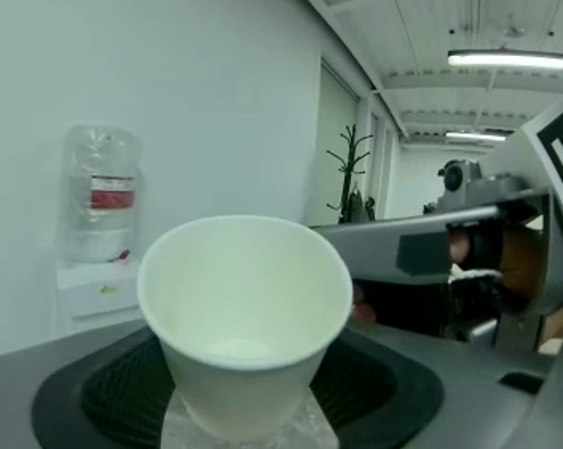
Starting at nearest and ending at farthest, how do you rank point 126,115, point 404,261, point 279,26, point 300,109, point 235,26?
1. point 404,261
2. point 126,115
3. point 235,26
4. point 279,26
5. point 300,109

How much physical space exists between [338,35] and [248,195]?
211.2 centimetres

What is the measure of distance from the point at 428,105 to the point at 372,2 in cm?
311.4

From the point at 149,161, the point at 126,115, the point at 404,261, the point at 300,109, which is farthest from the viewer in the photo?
the point at 300,109

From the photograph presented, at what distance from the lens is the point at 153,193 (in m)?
0.951

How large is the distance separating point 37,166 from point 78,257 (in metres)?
0.357

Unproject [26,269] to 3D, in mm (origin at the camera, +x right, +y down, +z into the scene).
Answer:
(-883, 184, 562)

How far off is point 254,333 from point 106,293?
0.736 meters

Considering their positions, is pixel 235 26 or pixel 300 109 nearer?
pixel 235 26

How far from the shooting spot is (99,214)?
0.576 m

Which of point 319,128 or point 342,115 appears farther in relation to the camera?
point 342,115

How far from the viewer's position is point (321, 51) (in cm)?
192.6

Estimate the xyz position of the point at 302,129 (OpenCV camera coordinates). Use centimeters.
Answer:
(17.9, -75.4, 184.8)

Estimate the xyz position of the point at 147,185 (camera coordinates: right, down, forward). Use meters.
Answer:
(-0.571, -0.165, 0.918)

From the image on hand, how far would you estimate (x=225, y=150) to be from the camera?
4.095 ft

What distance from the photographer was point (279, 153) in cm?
166.6

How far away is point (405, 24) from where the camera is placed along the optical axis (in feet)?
5.992

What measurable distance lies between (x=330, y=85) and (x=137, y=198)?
97.27 inches

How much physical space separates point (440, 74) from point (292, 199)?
2841 millimetres

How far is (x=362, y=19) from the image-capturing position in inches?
73.90

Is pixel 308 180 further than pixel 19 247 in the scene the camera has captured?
Yes

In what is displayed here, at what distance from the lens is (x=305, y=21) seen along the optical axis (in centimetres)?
163.8

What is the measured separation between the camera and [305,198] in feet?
6.863
